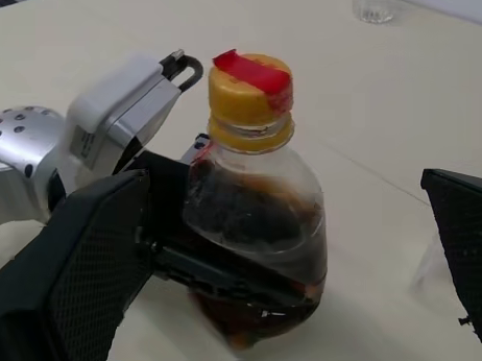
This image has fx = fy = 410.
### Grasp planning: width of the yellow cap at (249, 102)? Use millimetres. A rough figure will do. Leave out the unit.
28

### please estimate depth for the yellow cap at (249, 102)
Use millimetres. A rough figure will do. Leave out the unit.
127

